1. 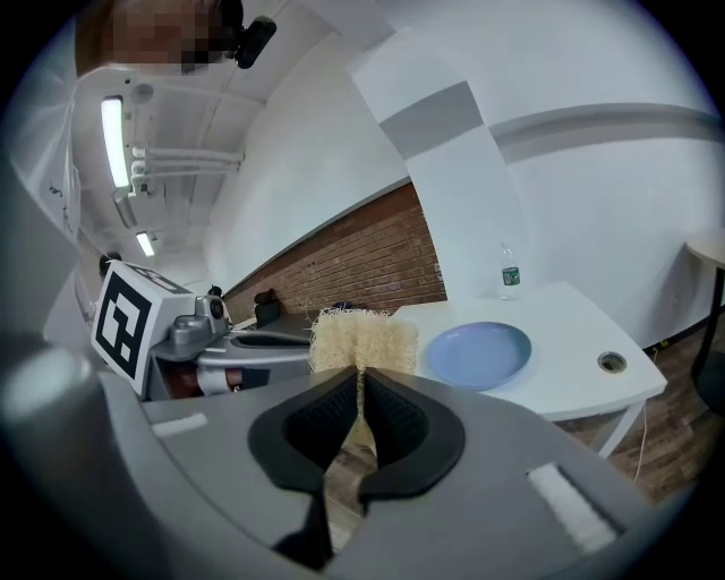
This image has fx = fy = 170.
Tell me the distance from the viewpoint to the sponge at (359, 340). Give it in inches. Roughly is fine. 4 in
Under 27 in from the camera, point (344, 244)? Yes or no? no
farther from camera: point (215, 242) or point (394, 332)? point (215, 242)
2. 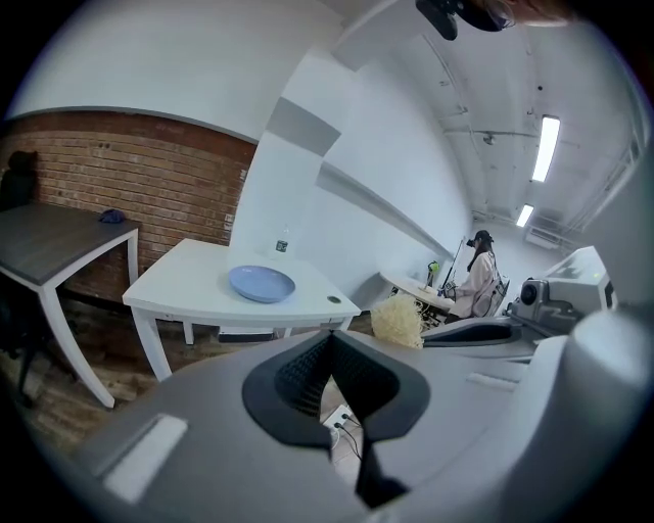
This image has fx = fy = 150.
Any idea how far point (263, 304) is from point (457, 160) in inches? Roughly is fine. 142 in
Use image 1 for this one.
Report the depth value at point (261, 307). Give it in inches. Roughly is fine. 80 in
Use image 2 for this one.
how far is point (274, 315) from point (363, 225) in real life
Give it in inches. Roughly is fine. 53 in
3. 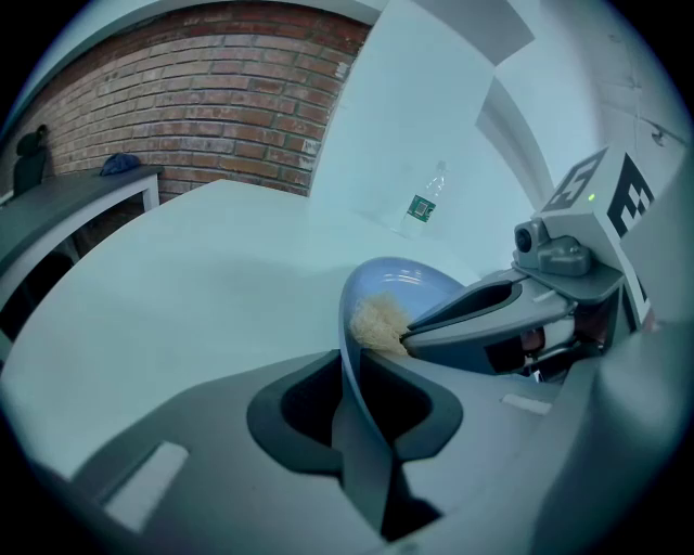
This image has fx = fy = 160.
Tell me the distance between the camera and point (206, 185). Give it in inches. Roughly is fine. 11 in
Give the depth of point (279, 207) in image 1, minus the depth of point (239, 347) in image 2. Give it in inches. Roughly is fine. 16 in
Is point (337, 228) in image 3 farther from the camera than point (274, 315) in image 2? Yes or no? no
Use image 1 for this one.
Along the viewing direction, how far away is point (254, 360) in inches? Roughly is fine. 3 in
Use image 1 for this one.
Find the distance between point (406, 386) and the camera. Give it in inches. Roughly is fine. 3 in
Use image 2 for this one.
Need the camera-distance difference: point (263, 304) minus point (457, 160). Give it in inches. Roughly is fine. -63 in
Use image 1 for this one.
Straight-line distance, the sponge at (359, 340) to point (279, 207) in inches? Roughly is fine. 64 in
